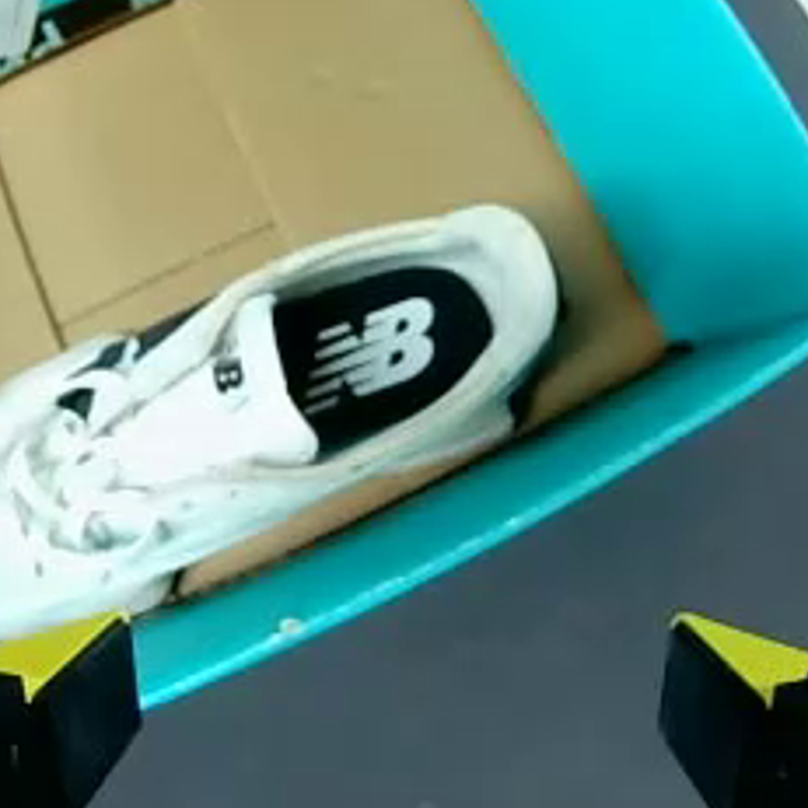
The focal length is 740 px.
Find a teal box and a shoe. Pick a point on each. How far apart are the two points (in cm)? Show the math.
Teal box: at (690, 152), depth ≈ 25.5 cm
Shoe: at (113, 466), depth ≈ 22.4 cm
Offset across the image ≈ 23.0 cm
Depth offset = 25.5 - 22.4 = 3.1 cm
Distance = sqrt(offset across the image^2 + depth offset^2) = sqrt(23.0^2 + 3.1^2) = 23.2 cm
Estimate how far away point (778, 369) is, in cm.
18.7
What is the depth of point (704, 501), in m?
0.341
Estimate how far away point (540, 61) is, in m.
0.319
